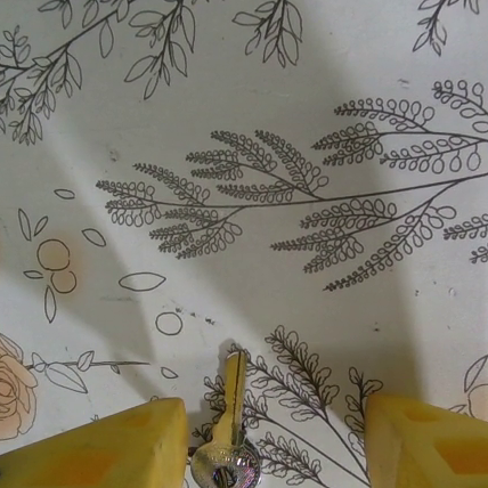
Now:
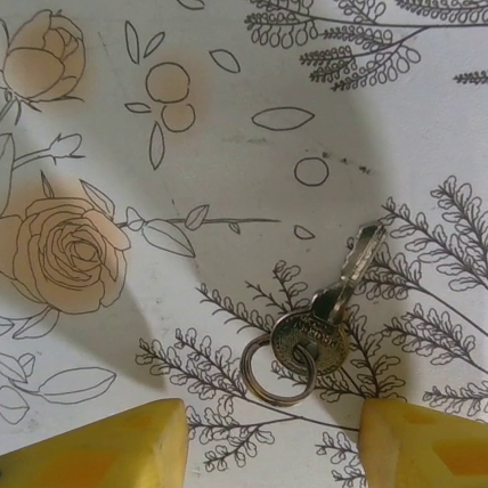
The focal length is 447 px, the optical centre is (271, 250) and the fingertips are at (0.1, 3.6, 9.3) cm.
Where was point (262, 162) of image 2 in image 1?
[130, 316]
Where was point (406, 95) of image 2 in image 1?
[234, 260]
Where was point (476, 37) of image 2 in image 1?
[282, 213]
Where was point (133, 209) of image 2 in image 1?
[37, 354]
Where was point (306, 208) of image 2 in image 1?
[168, 352]
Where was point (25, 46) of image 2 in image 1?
out of view
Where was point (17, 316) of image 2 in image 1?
out of view
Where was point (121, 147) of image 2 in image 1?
[23, 305]
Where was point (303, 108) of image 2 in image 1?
[157, 273]
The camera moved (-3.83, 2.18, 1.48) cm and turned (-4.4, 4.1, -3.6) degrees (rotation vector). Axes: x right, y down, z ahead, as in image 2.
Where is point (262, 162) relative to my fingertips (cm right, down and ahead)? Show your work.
Same point in image 1: (130, 316)
Lens distortion: small
With the camera's turn undone = (130, 316) rotated by (4.4, -4.1, 3.6) degrees = (92, 272)
Parallax in x = 92 - 262 = -170 px
Pixels from centre = 92 - 271 = -179 px
Depth = (focal length · move right - pixels from centre · move ahead) / parallax = (447 · (-3.83) - (-179) · 1.48) / (-170) = (-1712.01 - (-264.92)) / (-170) = -1447.09 / (-170) = 8.5 cm
Right of the camera = (x - centre x) · depth / focal length = (262 - 271) · 8.5 / 447 = -0.2 cm
Down from the camera = (y - centre y) · depth / focal length = (162 - 250) · 8.5 / 447 = -1.7 cm
Offset = (right, down, depth) - fingertips = (-0.2, -1.7, 8.5) - (0.1, 3.6, 9.3) = (-0.3, -5.3, -0.8) cm
Between the fingers? no
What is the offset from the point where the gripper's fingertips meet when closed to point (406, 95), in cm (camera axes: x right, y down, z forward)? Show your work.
Same point in image 1: (234, 260)
Lens distortion: small
With the camera's turn undone = (234, 260) rotated by (4.4, -4.1, 3.6) degrees = (202, 222)
Parallax in x = 202 - 406 = -204 px
Pixels from centre = 202 - 271 = -69 px
Depth = (focal length · move right - pixels from centre · move ahead) / parallax = (447 · (-3.83) - (-69) · 1.48) / (-204) = (-1712.01 - (-102.12)) / (-204) = -1609.89 / (-204) = 7.9 cm
Right of the camera = (x - centre x) · depth / focal length = (406 - 271) · 7.9 / 447 = 2.4 cm
Down from the camera = (y - centre y) · depth / focal length = (95 - 250) · 7.9 / 447 = -2.7 cm
Offset = (right, down, depth) - fingertips = (2.4, -2.7, 7.9) - (0.1, 3.6, 9.3) = (2.3, -6.3, -1.4) cm
Between the fingers? no
